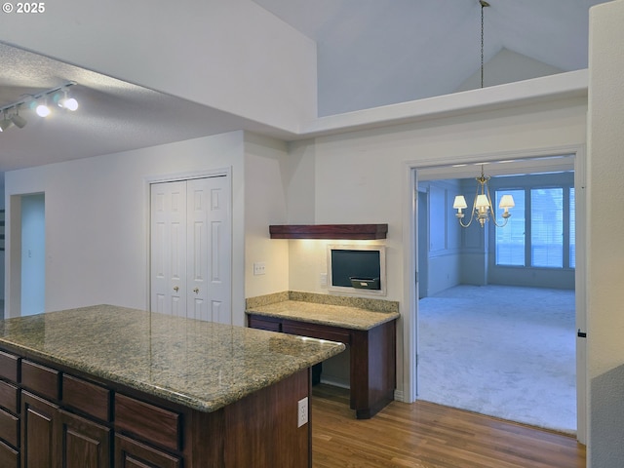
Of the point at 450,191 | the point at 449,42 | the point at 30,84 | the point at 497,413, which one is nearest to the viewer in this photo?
the point at 30,84

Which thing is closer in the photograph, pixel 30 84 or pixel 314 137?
pixel 30 84

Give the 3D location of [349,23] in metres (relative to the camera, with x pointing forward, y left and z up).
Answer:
(4.19, -0.37, 2.08)

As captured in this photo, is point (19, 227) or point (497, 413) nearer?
point (497, 413)

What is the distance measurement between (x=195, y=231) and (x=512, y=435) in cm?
328

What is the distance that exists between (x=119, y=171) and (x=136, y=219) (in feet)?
2.16

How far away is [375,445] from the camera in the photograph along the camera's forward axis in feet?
9.84

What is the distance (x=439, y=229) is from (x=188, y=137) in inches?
296

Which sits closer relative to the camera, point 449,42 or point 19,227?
point 449,42

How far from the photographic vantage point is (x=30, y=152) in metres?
4.97

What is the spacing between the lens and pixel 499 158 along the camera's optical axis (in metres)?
3.35

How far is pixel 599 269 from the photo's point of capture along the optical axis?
162 cm

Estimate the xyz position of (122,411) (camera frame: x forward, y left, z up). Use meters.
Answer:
(1.75, 0.79, -0.74)

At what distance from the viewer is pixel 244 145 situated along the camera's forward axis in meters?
3.90

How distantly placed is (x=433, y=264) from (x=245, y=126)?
23.9 ft

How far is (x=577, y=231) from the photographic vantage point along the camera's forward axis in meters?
3.06

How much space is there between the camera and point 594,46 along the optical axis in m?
1.65

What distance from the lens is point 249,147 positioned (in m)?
3.95

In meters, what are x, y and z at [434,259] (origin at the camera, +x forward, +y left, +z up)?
(10.02, -2.90, -0.61)

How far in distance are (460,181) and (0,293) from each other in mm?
11444

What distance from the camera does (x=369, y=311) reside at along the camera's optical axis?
3893mm

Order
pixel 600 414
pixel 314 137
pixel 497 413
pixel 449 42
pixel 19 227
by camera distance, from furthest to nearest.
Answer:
1. pixel 19 227
2. pixel 449 42
3. pixel 314 137
4. pixel 497 413
5. pixel 600 414

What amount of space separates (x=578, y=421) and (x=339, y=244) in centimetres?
233
